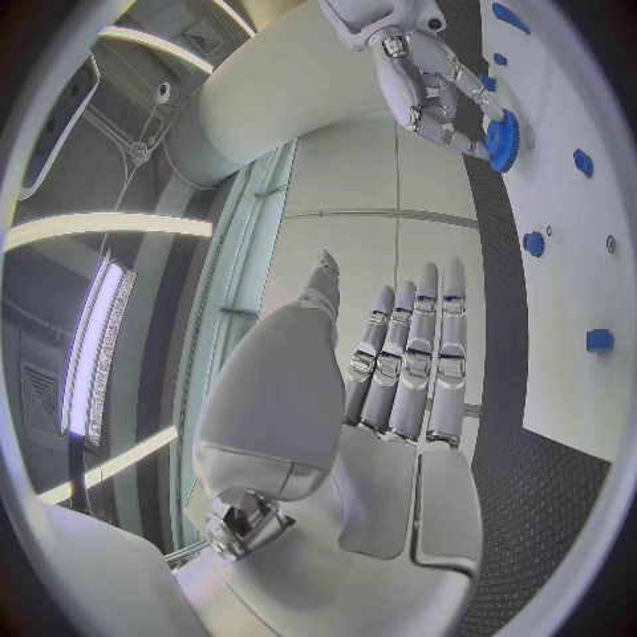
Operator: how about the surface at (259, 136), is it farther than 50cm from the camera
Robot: yes
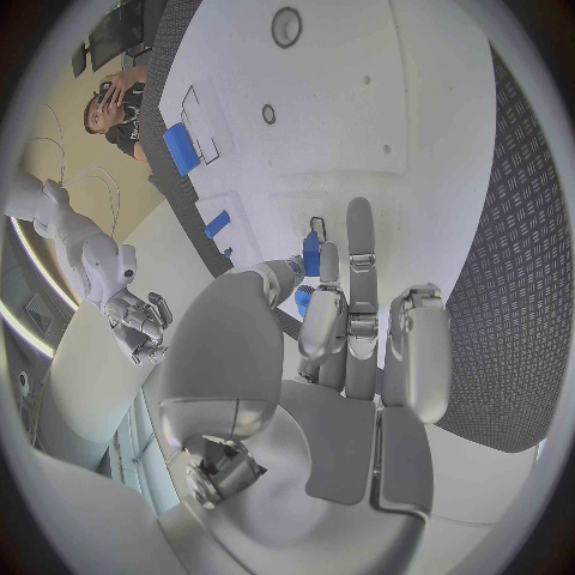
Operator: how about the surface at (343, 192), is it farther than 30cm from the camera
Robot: no
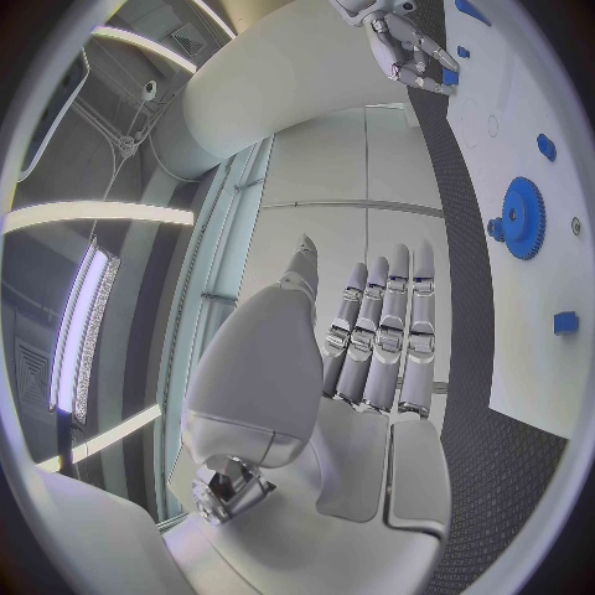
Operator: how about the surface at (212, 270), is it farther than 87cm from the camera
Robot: yes
